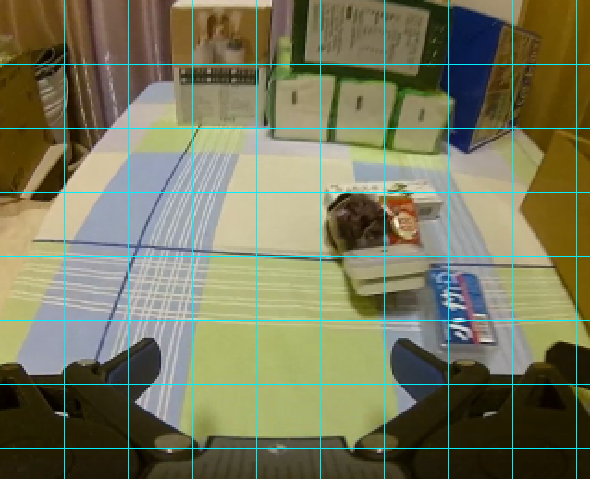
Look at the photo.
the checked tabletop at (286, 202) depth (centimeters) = 38
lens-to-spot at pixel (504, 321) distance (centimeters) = 28
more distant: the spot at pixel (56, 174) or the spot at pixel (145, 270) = spot at pixel (56, 174)
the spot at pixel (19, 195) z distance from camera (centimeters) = 84
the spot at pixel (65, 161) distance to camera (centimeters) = 114
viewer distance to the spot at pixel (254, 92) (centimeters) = 46
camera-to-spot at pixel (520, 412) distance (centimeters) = 6
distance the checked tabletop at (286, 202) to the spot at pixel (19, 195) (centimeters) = 96
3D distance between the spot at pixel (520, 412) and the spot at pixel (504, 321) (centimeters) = 27
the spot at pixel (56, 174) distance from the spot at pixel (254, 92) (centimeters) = 101
